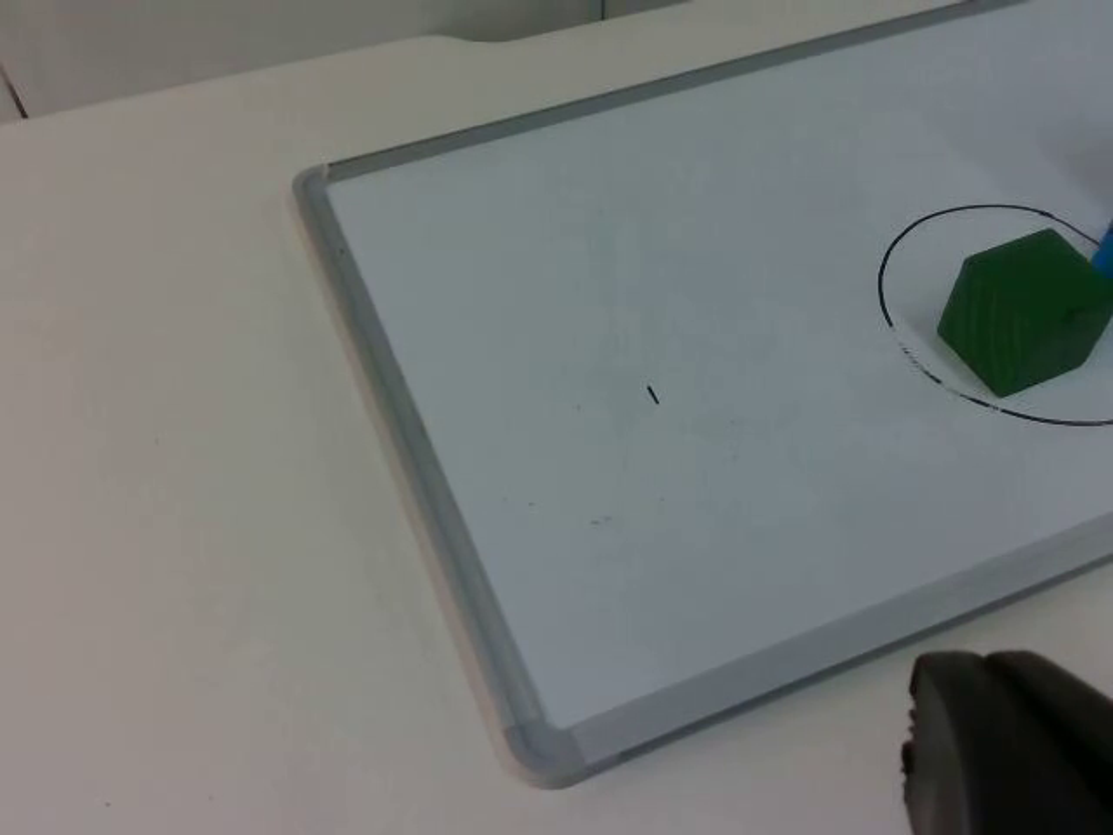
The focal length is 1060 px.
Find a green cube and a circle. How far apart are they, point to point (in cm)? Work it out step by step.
Green cube: pixel (1030, 308), depth ≈ 47.0 cm
Circle: pixel (926, 256), depth ≈ 56.3 cm
Gap across the image ≈ 4.1 cm
Depth gap = 56.3 - 47.0 = 9.3 cm
Straight-line distance = sqrt(gap across the image^2 + depth gap^2) = sqrt(4.1^2 + 9.3^2) = 10.2 cm
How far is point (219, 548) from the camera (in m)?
0.456
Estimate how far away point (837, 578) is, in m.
0.439
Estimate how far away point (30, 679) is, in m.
0.418
